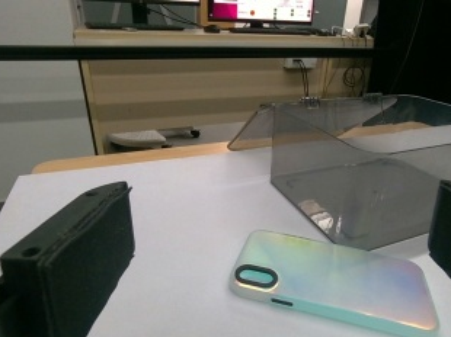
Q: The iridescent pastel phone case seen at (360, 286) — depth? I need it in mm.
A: 240 millimeters
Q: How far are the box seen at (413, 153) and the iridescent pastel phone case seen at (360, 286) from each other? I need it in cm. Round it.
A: 11 centimeters
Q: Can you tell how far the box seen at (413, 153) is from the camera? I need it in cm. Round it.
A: 25 centimeters
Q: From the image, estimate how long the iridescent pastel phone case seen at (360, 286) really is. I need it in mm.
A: 147 millimeters
